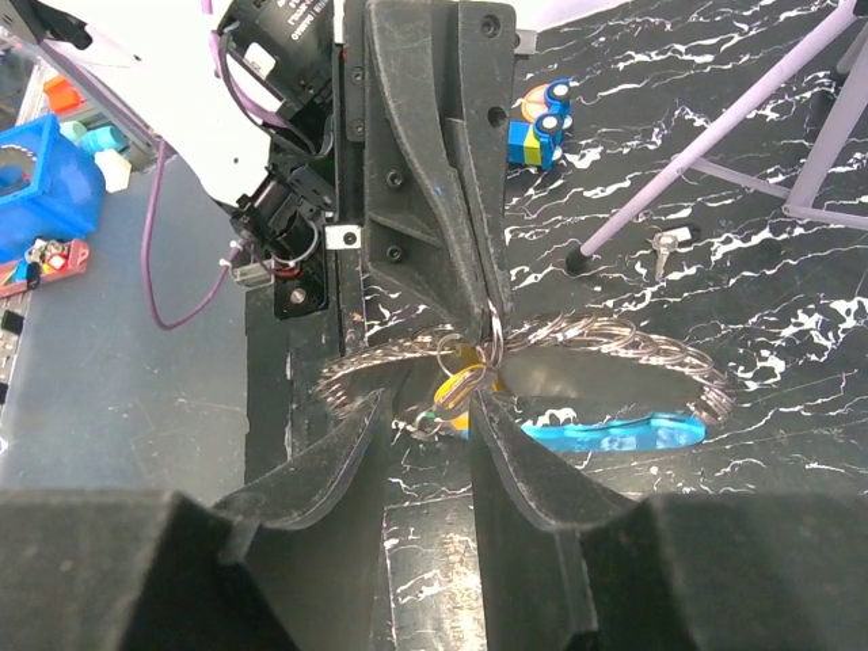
Query: What is the distance that the fingertips are from the purple stand leg at (830, 33)? (in meters) No need to be exact. Digits only.
Result: 0.37
